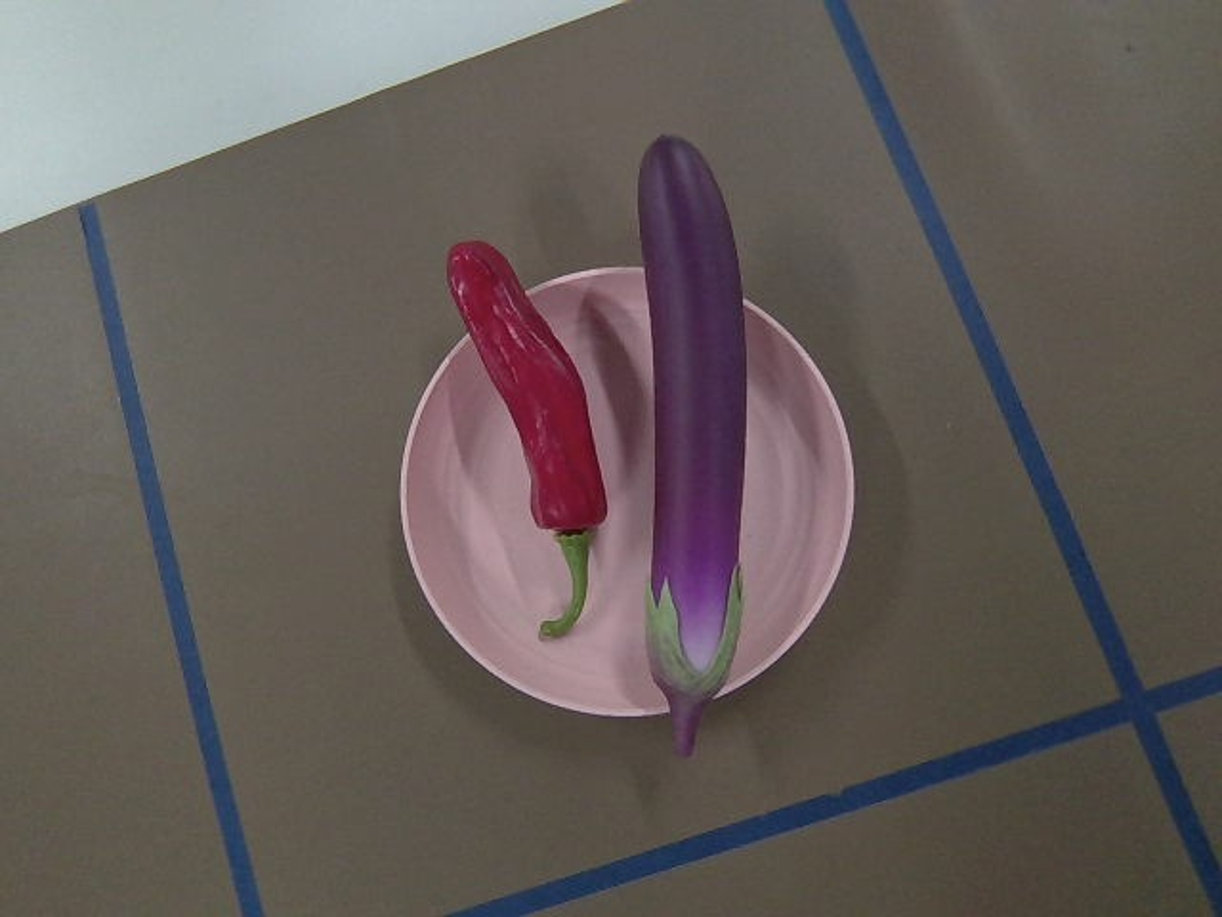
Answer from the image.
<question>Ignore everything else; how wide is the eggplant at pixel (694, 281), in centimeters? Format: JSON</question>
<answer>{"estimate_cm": 3.6}</answer>
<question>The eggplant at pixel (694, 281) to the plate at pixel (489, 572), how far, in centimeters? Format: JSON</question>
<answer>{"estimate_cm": 16.2}</answer>
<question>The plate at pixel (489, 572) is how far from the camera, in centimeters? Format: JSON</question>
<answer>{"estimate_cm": 41.3}</answer>
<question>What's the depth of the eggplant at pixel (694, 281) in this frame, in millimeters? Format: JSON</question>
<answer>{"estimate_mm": 362}</answer>
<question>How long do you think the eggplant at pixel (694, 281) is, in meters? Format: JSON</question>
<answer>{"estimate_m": 0.235}</answer>
